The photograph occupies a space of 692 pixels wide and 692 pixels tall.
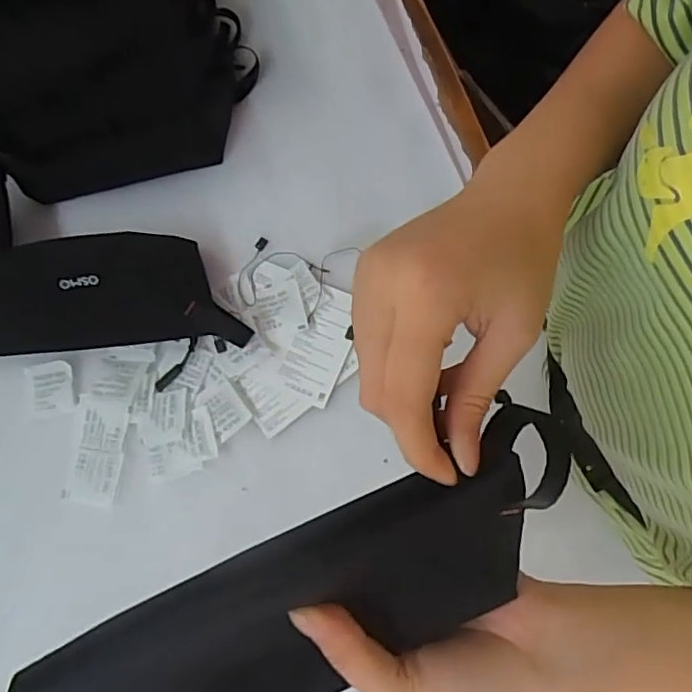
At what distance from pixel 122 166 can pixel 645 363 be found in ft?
1.38

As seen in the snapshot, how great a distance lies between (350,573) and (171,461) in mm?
267

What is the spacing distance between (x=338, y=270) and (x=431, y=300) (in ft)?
0.94

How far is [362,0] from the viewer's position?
20.31 inches

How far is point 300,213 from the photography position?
50.0cm

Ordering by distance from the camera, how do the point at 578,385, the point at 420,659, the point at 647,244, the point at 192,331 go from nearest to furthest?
1. the point at 647,244
2. the point at 420,659
3. the point at 578,385
4. the point at 192,331

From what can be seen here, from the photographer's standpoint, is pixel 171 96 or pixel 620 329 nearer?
pixel 620 329

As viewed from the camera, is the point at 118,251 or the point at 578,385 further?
the point at 118,251

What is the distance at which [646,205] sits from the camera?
0.21m

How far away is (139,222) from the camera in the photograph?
1.668ft

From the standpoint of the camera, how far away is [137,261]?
1.582ft

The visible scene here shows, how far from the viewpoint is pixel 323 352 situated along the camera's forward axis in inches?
18.81

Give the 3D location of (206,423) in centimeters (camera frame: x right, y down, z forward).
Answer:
(-10.1, 5.5, 48.1)

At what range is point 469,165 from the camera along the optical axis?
47.5cm

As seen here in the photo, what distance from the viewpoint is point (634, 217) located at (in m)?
0.23

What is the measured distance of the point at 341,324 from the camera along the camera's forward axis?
478mm

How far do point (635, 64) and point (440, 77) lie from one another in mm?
252

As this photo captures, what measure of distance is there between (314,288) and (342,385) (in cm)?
8.0

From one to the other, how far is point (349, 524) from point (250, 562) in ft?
0.12

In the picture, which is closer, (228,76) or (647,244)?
(647,244)

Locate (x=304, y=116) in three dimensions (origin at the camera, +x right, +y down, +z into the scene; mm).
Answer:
(-35, -204, 519)

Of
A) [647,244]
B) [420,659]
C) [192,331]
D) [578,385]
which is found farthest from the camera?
[192,331]

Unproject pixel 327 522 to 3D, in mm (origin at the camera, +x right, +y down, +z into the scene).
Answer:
(-5, 65, 238)
